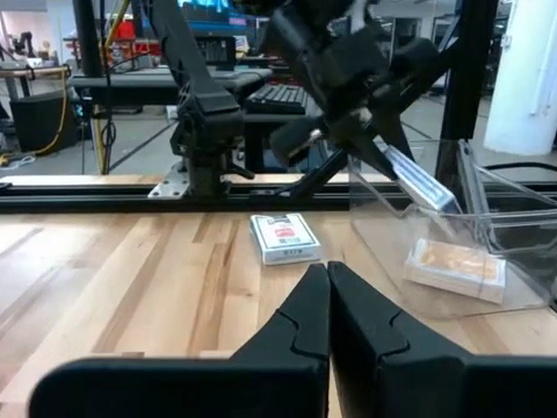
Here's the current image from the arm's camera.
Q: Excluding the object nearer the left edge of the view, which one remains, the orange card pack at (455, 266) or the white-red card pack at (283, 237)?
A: The orange card pack
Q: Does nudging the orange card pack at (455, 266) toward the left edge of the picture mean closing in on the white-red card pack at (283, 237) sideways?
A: Yes
